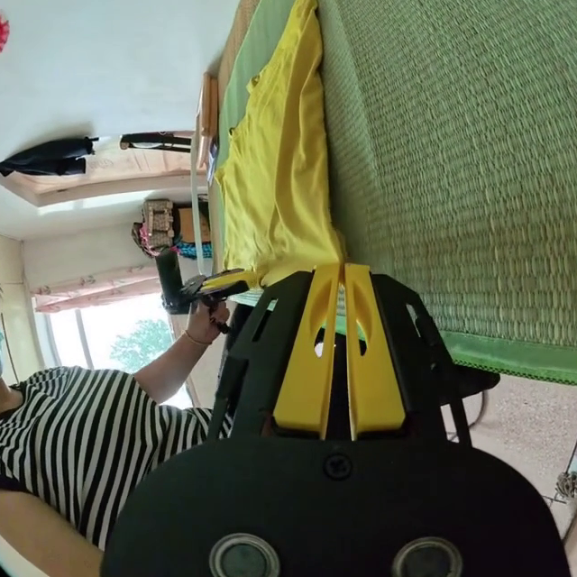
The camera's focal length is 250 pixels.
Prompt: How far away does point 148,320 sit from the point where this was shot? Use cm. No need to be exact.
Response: Somewhere near 307 cm.

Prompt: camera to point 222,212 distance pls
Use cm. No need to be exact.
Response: Around 88 cm.

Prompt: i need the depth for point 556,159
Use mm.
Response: The depth is 56 mm.

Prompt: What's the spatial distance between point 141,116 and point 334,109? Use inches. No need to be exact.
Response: Around 56 in.

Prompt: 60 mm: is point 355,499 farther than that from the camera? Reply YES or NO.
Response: NO.

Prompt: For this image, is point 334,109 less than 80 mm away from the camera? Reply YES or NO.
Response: NO.

